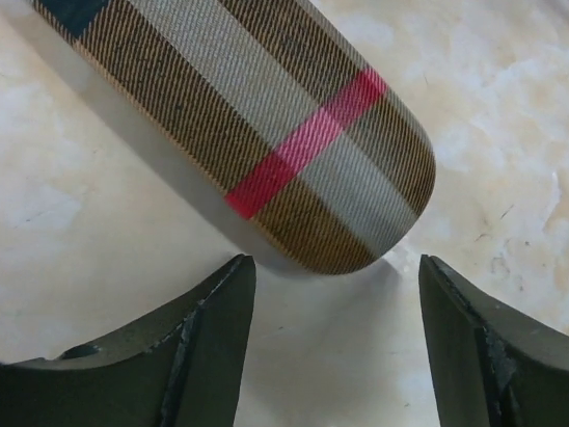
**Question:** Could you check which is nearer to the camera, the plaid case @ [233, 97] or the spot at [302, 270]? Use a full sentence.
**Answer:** Depth-wise, of the plaid case @ [233, 97] and the spot at [302, 270], the nearer is the plaid case @ [233, 97].

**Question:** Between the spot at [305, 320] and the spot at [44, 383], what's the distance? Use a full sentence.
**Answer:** The real-world distance between the spot at [305, 320] and the spot at [44, 383] is approximately 11.7 cm.

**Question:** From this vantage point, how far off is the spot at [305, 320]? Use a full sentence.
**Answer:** The distance from the camera to the spot at [305, 320] is 15.8 cm.

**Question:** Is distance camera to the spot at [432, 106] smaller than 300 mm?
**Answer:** Yep

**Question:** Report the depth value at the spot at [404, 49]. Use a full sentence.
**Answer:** The distance between the lens and the spot at [404, 49] is 17.3 cm.

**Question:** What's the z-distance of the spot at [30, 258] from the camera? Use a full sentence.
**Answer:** In camera coordinates, the spot at [30, 258] has a depth of 15.1 cm.

